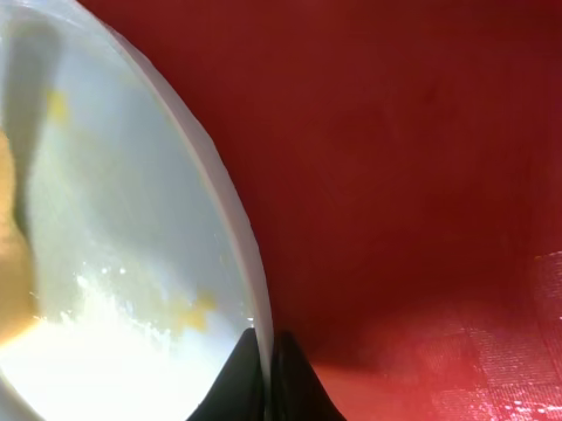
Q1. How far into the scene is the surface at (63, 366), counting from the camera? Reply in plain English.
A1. Depth: 14.9 centimeters.

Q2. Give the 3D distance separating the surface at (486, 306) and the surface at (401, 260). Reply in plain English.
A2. About 1.9 centimeters, straight-line.

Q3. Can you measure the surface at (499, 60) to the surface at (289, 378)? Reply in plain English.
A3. roughly 6.7 centimeters

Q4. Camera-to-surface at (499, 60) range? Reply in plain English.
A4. The camera is 6.7 centimeters from the surface at (499, 60).

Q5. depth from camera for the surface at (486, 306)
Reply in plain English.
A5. The depth is 7.8 centimeters.

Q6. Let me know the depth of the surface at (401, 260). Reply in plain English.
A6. 8.3 centimeters or so.

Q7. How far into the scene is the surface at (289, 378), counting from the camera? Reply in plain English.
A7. Roughly 6.7 centimeters from the viewpoint.

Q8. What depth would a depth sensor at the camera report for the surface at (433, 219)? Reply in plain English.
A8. Somewhere near 7.8 centimeters.

